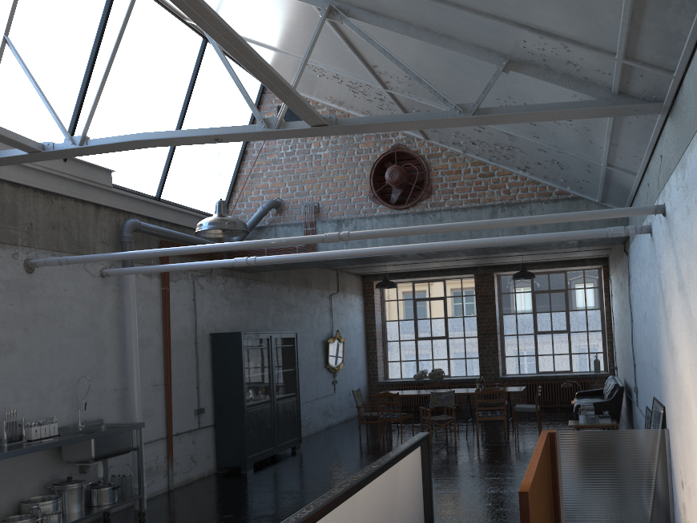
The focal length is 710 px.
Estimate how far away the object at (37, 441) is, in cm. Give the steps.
Endpoints: (23, 442), (54, 440)
Actual span ≈ 33.1 cm
Span in the image = √((54 - 23)² + (442 - 440)²) = 31 px
Depth = focal length × actual span / span in the image = 710 × 33.1 / 31 = 758.1 cm
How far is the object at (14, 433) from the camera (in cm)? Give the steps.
Endpoints: (11, 420), (11, 443)
Actual span ≈ 23.9 cm
Span in the image = 443 - 420 = 23 px
Depth = focal length × actual span / span in the image = 710 × 23.9 / 23 = 737.8 cm
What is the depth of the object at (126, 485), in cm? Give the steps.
Endpoints: (127, 473), (126, 497)
Actual span ≈ 30.0 cm
Span in the image = √((127 - 126)² + (497 - 473)²) = 24 px
Depth = focal length × actual span / span in the image = 710 × 30.0 / 24 = 887.5 cm
